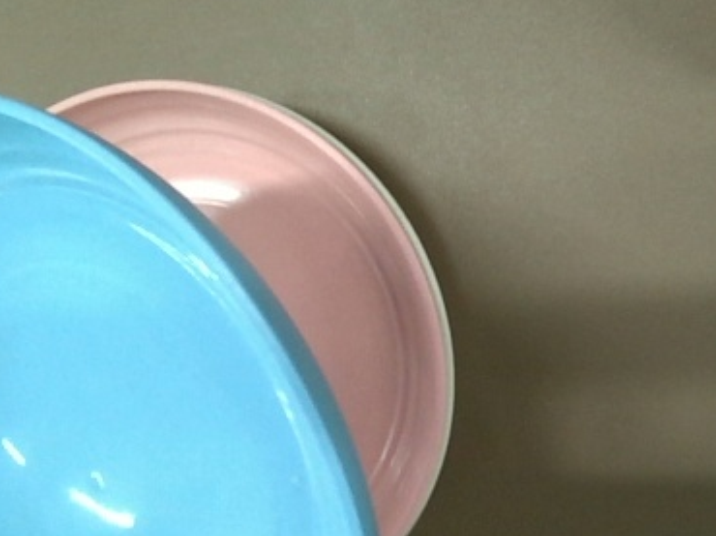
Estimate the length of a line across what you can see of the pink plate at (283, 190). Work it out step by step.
Actual span ~ 15.3 cm
Opposite edges: (167, 81), (444, 450)
Span in the image = sqrt((444 - 167)**2 + (450 - 81)**2) = 461 px
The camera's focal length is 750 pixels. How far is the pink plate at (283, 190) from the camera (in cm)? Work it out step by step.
Depth = focal length * actual span / span in the image = 750 * 15.3 / 461 = 24.9 cm
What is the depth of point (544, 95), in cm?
25.1
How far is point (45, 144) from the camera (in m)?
0.152
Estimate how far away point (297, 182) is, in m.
0.258
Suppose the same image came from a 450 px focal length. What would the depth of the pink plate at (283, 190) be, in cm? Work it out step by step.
Depth = focal length * actual span / span in the image = 450 * 15.3 / 461 = 14.9 cm
